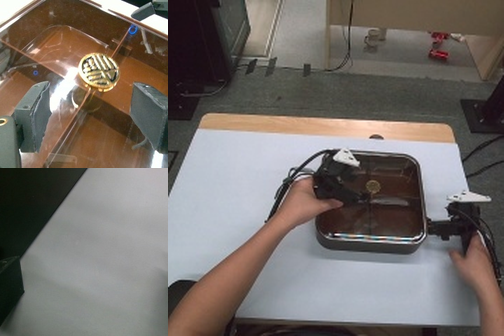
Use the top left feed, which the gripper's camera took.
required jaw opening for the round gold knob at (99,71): 1.3 inches
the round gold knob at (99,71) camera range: 4.9 inches
